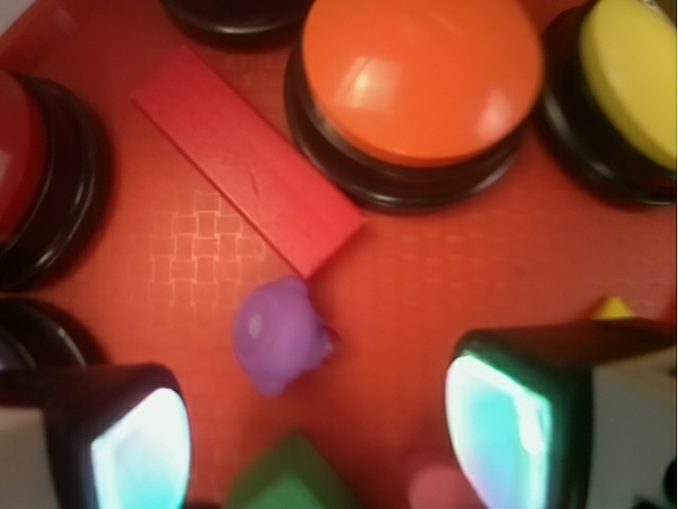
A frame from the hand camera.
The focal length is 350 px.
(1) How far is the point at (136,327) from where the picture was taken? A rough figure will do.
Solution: 13 cm
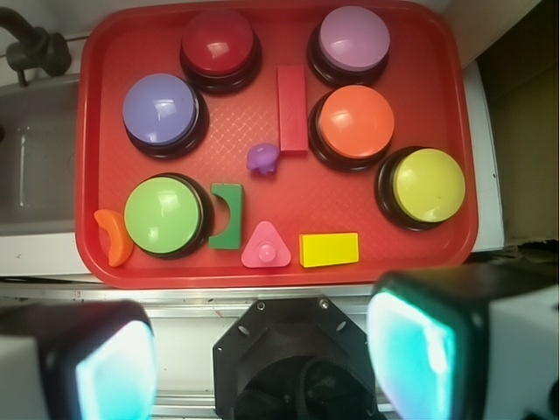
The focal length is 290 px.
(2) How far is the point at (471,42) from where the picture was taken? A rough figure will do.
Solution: 30 cm
